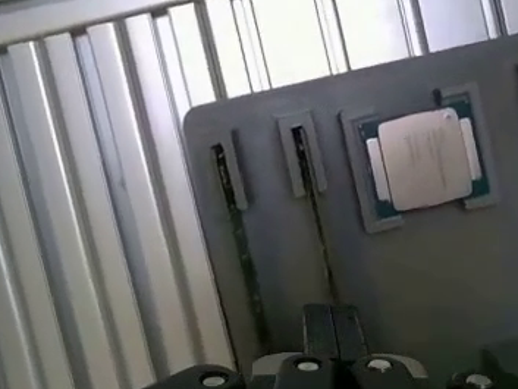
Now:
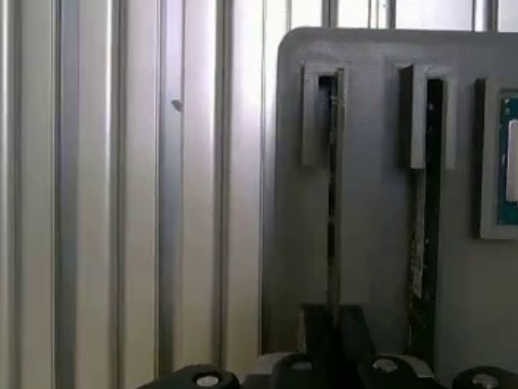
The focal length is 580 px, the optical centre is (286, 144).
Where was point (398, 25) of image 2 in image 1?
[271, 85]
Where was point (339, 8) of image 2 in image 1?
[225, 81]
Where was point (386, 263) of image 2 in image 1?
[305, 268]
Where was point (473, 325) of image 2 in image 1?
[383, 298]
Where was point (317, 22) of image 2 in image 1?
[211, 96]
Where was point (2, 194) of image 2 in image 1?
[5, 286]
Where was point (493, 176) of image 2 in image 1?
[365, 185]
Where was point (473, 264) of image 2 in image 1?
[371, 253]
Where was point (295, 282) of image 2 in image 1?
[241, 298]
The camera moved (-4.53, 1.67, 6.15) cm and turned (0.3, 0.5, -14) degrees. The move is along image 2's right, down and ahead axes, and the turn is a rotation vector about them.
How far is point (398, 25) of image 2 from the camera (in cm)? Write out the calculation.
Match in image 1: (271, 85)
Lens distortion: small
Corrected for the turn = (271, 85) rotated by (-0.3, -0.5, 14) degrees = (280, 86)
Shift in x = 280 - 398 = -118 px
Pixels from centre = 280 - 286 = -6 px
Depth = (focal length · move right - pixels from centre · move ahead) / shift = (580 · (-4.53) - (-6) · 6.15) / (-118) = (-2627.4 - (-36.9)) / (-118) = -2590.5 / (-118) = 22.0 cm
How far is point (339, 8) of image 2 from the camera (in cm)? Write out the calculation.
Match in image 1: (225, 81)
Lens distortion: small
Corrected for the turn = (225, 81) rotated by (-0.3, -0.5, 14) degrees = (237, 70)
Shift in x = 237 - 339 = -102 px
Pixels from centre = 237 - 286 = -49 px
Depth = (focal length · move right - pixels from centre · move ahead) / shift = (580 · (-4.53) - (-49) · 6.15) / (-102) = (-2627.4 - (-301.35)) / (-102) = -2326.05 / (-102) = 22.8 cm
